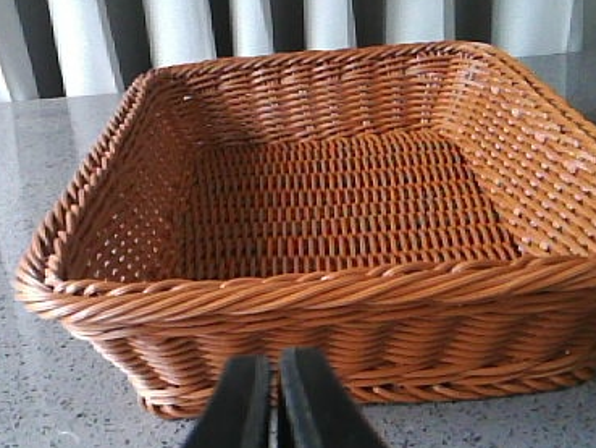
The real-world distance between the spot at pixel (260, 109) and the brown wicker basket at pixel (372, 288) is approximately 32 centimetres.
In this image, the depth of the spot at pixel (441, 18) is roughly 75 centimetres.
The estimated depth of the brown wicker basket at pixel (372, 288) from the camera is 26 centimetres.
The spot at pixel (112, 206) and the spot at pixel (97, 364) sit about 7 centimetres from each other.
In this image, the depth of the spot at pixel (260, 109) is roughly 56 centimetres.
